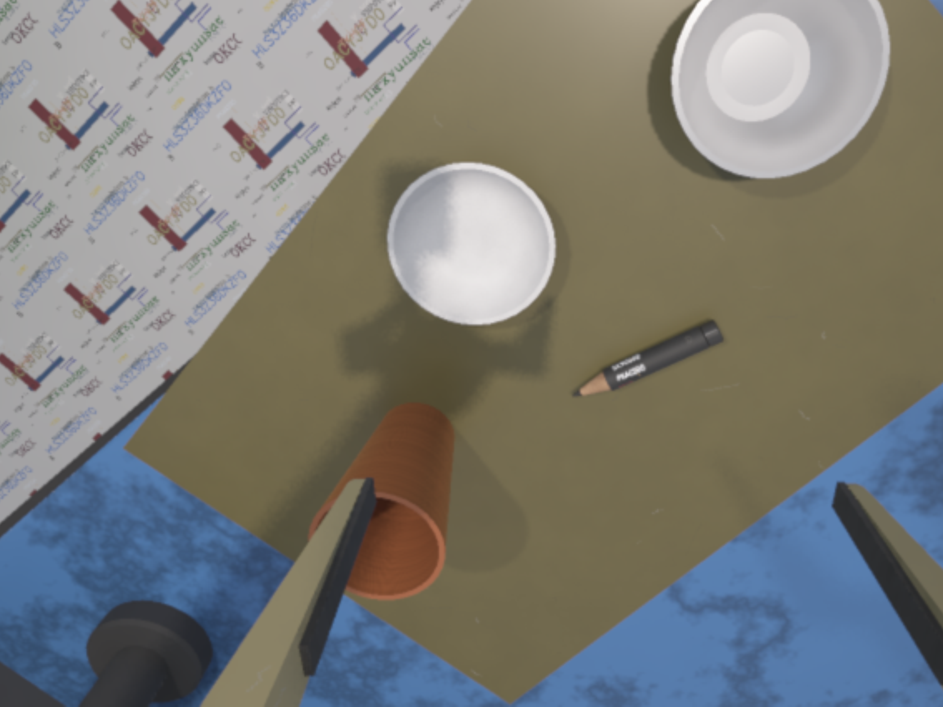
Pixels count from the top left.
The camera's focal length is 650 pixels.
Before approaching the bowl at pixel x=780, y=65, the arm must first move 112 mm right and 55 mm up.
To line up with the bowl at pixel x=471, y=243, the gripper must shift left.
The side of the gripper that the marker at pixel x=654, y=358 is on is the right.
